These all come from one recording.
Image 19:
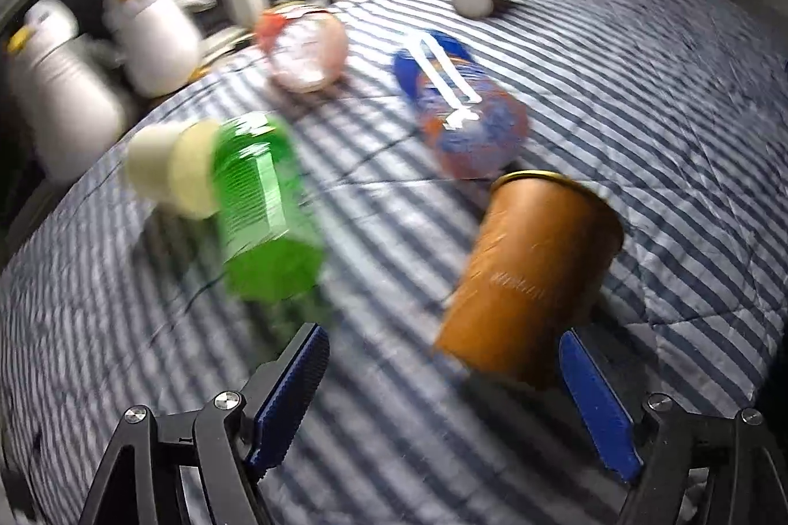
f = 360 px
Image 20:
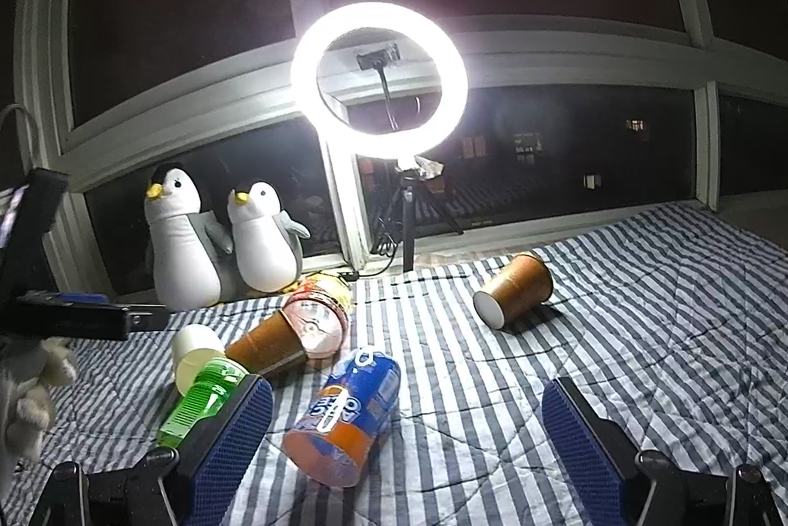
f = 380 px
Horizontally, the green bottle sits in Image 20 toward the left.
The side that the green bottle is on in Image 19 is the left.
